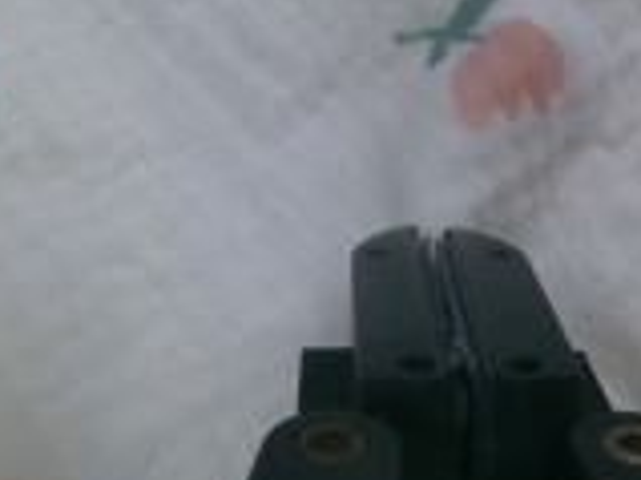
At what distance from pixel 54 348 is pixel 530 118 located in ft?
0.229

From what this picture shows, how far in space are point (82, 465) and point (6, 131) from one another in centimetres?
6.3

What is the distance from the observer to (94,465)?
101 mm

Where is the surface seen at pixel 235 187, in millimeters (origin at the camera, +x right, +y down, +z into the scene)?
(-12, -8, 127)

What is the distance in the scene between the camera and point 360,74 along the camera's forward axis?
0.446ft

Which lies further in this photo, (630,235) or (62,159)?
(62,159)

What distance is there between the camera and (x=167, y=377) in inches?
4.22

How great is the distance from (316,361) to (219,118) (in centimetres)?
6.3

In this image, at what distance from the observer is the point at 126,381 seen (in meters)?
0.108

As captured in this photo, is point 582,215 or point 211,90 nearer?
point 582,215

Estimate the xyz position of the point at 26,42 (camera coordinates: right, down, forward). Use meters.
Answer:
(-0.052, -0.035, 0.156)

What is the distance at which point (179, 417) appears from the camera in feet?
0.340

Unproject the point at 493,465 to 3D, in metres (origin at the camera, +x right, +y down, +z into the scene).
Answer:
(0.015, 0.019, 0.074)

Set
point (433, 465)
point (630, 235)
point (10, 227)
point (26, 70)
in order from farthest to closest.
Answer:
point (26, 70)
point (10, 227)
point (630, 235)
point (433, 465)

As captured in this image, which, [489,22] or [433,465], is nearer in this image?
[433,465]

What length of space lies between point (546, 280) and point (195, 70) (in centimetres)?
7.1

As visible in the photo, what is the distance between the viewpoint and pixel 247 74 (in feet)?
0.468

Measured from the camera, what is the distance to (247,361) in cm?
10.7

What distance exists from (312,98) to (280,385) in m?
0.051

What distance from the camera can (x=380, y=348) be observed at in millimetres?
78

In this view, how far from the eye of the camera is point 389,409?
7.5 centimetres

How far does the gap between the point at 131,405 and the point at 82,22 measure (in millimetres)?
82

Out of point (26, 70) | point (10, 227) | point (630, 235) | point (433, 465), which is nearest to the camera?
point (433, 465)
